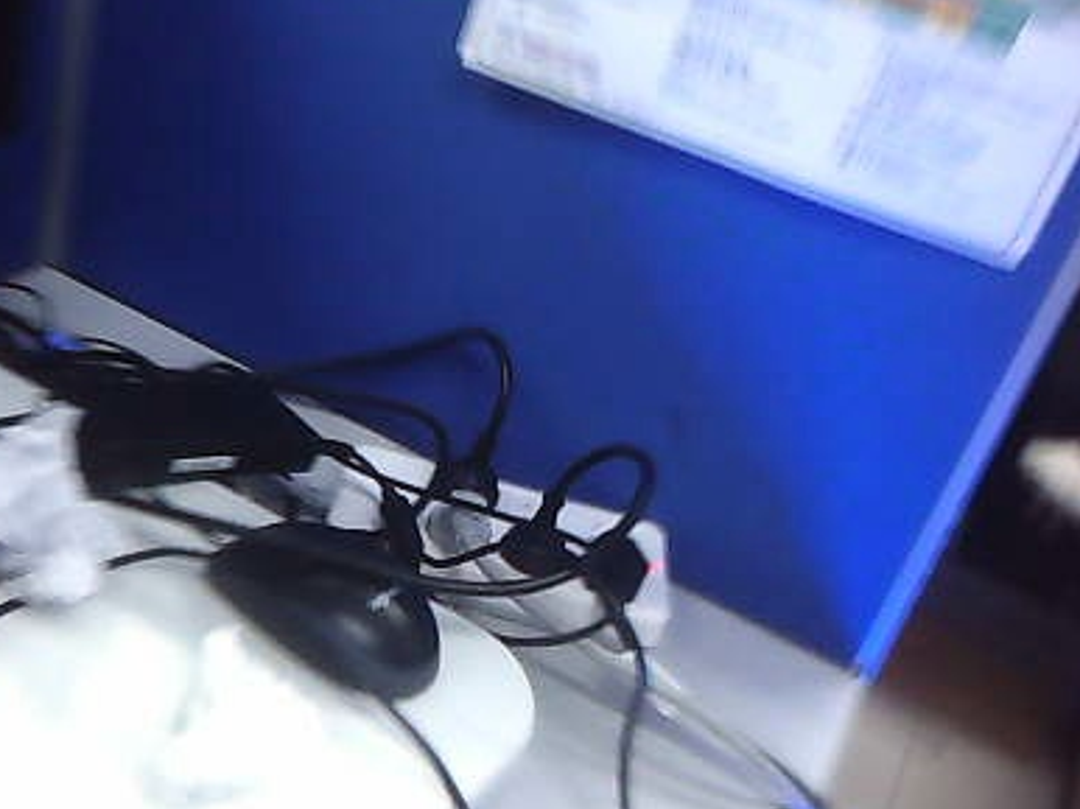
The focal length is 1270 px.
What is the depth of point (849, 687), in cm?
69.2
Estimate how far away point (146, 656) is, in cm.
51.5
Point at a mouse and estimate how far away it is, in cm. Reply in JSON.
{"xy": [362, 631], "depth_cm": 51.1}
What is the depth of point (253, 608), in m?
0.531
